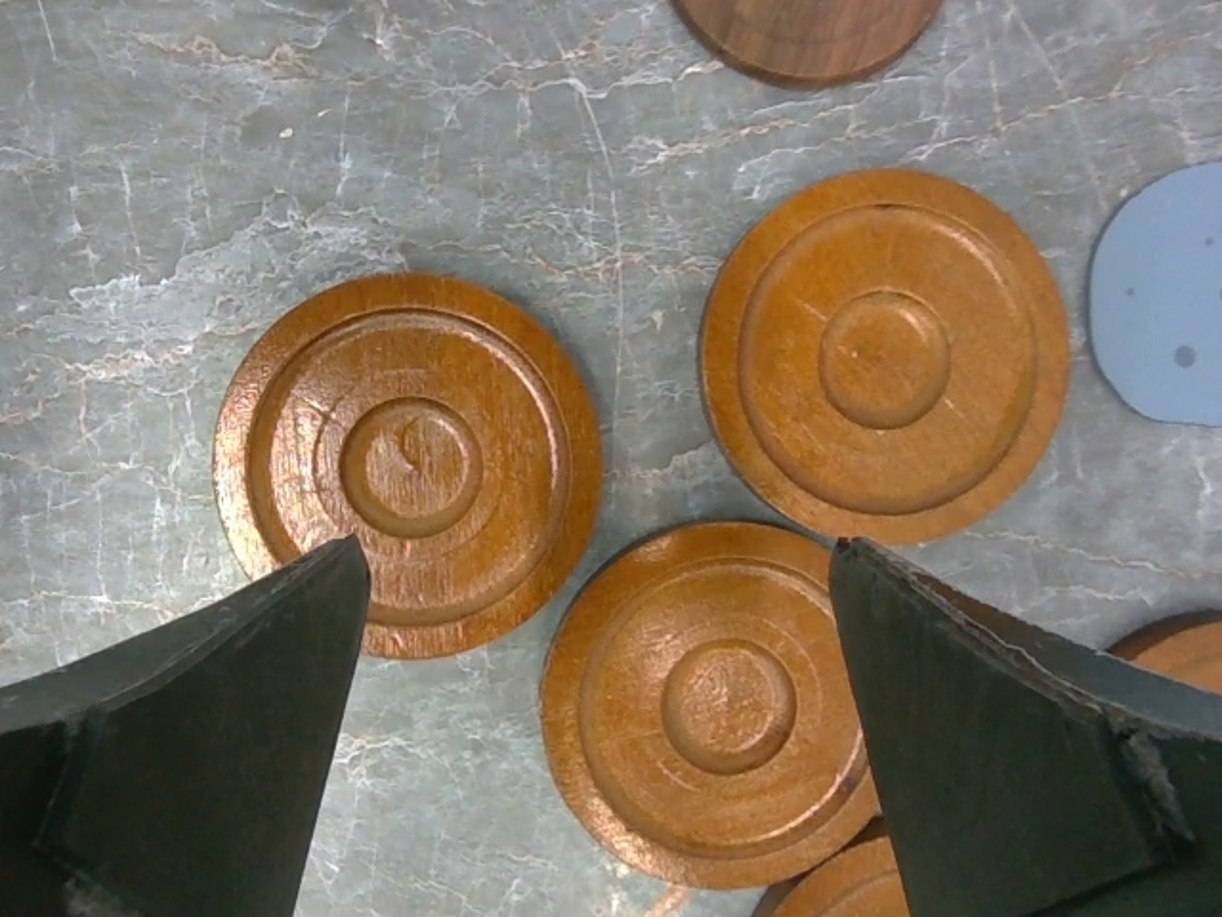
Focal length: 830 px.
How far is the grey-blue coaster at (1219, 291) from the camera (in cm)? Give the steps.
Real size ≈ 8.1 cm
Edges: (1220, 161), (1220, 425)
Apparent size = 425 - 161 = 264 px
Depth = focal length * real size / apparent size = 830 * 8.1 / 264 = 25.5 cm
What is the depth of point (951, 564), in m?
0.254
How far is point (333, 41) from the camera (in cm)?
23.8
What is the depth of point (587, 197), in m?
0.243
